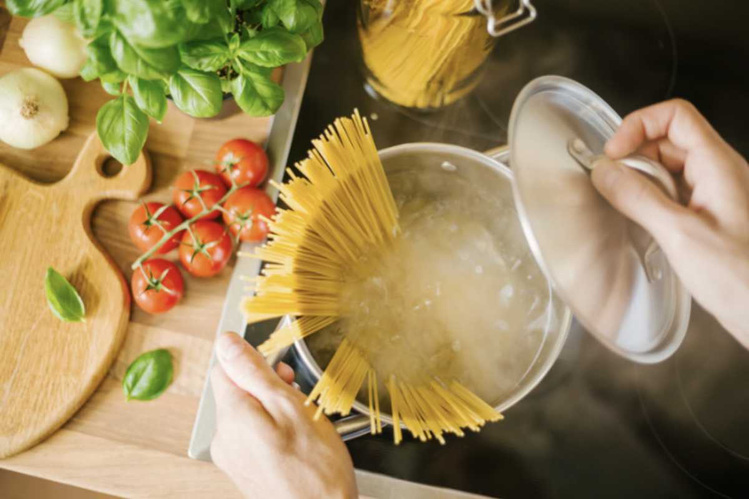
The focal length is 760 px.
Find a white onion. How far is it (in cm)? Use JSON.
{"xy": [53, 46], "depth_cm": 65.1}
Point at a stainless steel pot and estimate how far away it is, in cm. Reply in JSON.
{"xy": [482, 179], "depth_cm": 61.6}
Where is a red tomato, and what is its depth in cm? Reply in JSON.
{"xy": [205, 248], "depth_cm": 65.1}
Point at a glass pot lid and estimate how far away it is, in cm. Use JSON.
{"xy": [589, 224], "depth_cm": 52.7}
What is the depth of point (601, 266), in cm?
53.0
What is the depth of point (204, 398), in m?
0.645
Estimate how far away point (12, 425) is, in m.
0.636
